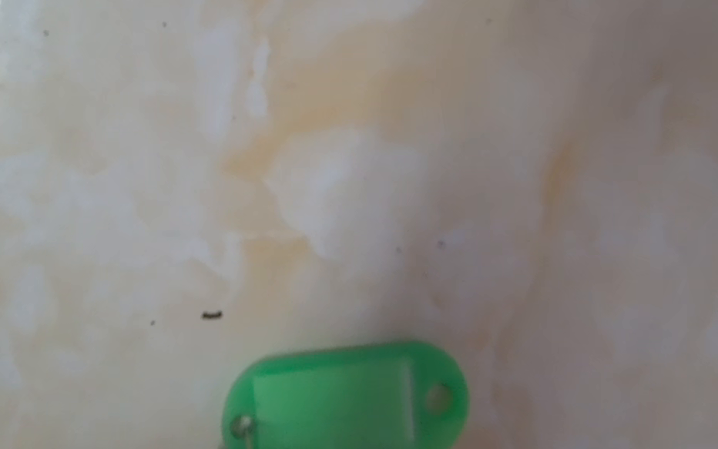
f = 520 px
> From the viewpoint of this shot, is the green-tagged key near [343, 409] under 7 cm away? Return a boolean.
False
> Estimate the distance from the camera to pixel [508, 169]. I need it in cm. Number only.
11.0
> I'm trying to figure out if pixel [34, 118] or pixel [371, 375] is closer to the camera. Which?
pixel [34, 118]
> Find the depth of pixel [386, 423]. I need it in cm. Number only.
10.5
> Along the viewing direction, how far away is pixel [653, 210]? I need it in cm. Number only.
12.2
